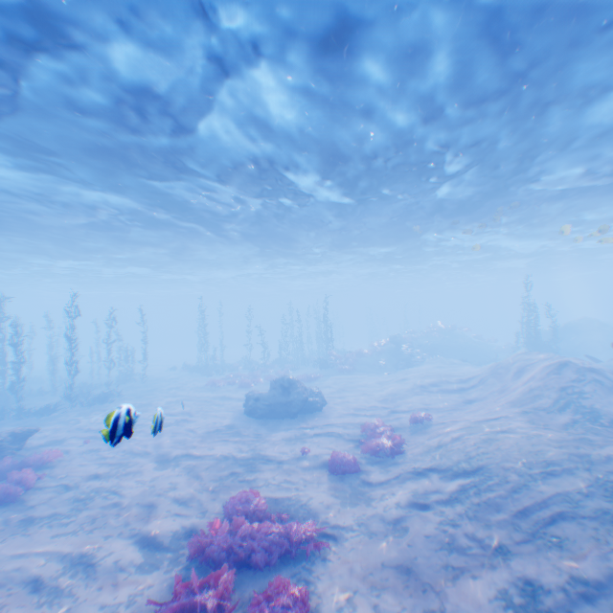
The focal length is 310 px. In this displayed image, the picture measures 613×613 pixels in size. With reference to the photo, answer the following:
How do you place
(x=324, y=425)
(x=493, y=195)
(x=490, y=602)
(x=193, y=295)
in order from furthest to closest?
(x=193, y=295)
(x=493, y=195)
(x=324, y=425)
(x=490, y=602)

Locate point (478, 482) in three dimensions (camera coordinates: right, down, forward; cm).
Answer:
(462, 473, 824)

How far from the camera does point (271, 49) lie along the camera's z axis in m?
8.15

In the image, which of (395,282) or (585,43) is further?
(395,282)

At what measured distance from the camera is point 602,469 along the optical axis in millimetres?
7012

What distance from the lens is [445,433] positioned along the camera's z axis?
11.9 metres

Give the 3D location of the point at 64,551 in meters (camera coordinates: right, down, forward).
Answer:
(-5.99, 6.06, 7.59)

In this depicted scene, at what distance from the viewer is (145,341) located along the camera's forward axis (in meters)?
29.3

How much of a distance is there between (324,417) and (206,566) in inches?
424

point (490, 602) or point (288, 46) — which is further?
point (288, 46)

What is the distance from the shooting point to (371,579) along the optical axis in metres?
6.37

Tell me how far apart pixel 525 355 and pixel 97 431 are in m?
24.3

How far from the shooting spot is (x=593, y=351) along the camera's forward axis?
31.5m

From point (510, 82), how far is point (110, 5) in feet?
36.6

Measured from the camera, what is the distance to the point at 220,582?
6.09 metres

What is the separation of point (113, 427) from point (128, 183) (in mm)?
15558

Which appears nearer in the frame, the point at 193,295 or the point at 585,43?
the point at 585,43

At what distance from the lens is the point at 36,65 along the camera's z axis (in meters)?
8.38

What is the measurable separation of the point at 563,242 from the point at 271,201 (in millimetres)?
32489

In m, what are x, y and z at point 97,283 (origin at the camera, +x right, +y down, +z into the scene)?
(-33.35, -3.74, 48.84)

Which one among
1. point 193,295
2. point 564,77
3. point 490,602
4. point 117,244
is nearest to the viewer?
point 490,602

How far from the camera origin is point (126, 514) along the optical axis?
8.97 meters

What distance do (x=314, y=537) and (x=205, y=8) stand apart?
12797 mm
